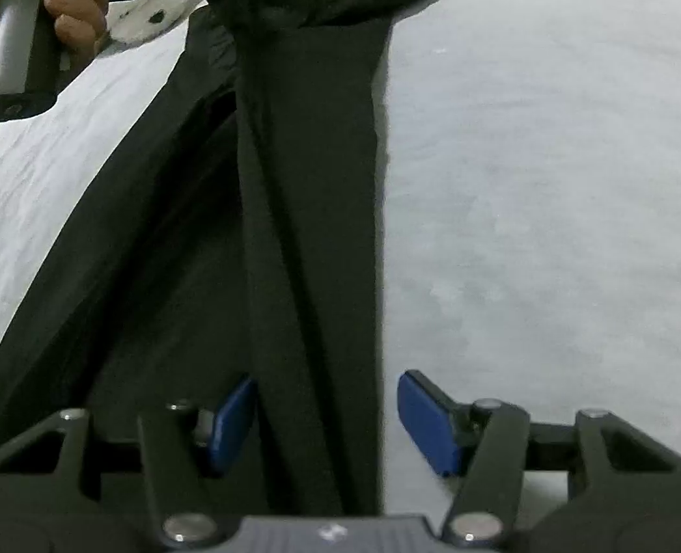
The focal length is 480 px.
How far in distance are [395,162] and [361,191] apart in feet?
0.117

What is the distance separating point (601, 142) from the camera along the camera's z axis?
22.0 centimetres

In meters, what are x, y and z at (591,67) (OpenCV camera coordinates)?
(0.160, -0.132, 0.257)

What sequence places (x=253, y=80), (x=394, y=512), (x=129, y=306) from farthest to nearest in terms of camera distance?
1. (x=253, y=80)
2. (x=129, y=306)
3. (x=394, y=512)

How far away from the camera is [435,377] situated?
178 millimetres

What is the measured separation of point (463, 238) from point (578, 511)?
0.165 metres

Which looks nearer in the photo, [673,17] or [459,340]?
[459,340]

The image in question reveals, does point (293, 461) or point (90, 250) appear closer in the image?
point (293, 461)

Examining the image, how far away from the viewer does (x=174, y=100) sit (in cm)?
36.9

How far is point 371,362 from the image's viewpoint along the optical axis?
182 millimetres

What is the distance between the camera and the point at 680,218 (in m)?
0.179

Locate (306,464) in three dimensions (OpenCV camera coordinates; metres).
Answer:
(-0.011, 0.061, 0.148)

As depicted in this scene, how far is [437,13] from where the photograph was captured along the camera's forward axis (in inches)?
13.92

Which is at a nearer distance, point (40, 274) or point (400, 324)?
point (400, 324)

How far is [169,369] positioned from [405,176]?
151 mm

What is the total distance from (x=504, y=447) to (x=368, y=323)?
11.9 cm

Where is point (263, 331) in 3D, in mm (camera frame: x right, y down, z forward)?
(-29, 20, 178)

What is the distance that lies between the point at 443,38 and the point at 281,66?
0.125 metres

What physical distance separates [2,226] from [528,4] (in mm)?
506

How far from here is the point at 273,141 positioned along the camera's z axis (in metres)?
0.259

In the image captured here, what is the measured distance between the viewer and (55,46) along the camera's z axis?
7.35 inches

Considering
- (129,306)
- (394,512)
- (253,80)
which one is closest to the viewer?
(394,512)

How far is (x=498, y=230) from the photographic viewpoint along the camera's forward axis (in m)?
0.208
